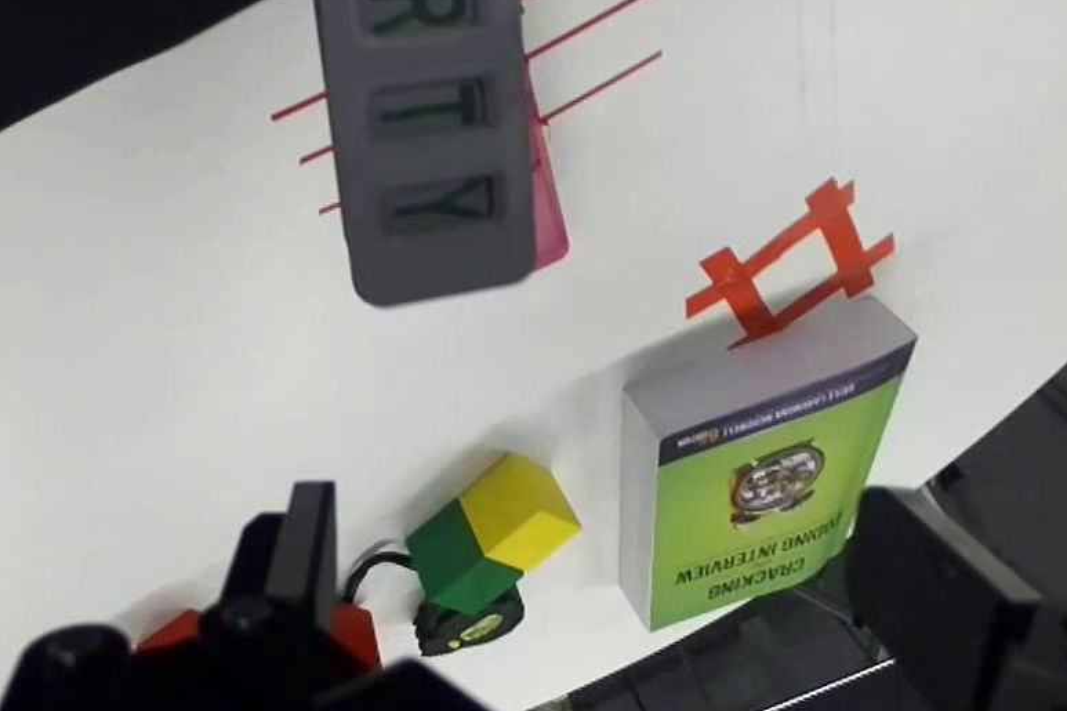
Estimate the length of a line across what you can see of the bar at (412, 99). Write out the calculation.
Physical span ≈ 5.0 cm
Endpoints: (327, 108), (526, 88)
Apparent span = √((526 − 327)² + (108 − 88)²) = 200 px
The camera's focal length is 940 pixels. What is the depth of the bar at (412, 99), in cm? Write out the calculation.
Distance from the camera = focal length × physical span / apparent span = 940 × 5.0 / 200 = 23.5 cm
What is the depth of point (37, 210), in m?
0.385
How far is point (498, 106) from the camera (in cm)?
23.6
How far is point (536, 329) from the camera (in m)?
0.532
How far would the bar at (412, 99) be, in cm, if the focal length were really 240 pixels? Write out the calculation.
Distance from the camera = focal length × physical span / apparent span = 240 × 5.0 / 200 = 6.0 cm
